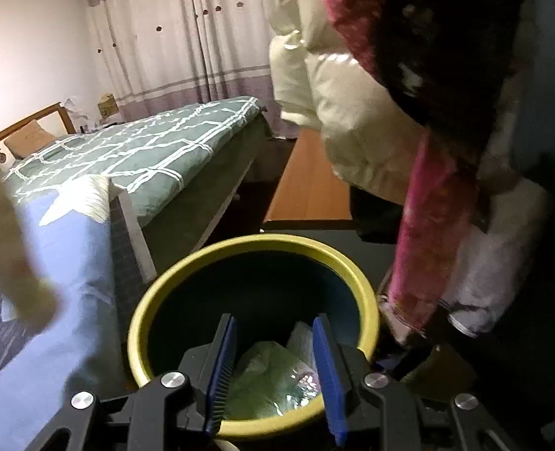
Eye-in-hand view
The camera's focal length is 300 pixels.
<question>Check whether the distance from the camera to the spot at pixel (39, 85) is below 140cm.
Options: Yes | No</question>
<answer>No</answer>
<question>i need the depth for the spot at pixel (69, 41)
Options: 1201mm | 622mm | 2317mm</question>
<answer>2317mm</answer>
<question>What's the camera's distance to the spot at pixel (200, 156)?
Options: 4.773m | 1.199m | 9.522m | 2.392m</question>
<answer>1.199m</answer>
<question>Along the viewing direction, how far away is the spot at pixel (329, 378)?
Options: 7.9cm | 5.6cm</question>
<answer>7.9cm</answer>
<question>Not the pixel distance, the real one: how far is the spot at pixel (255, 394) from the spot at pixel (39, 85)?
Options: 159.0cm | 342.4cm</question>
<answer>342.4cm</answer>
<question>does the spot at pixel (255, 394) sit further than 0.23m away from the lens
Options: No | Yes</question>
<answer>Yes</answer>
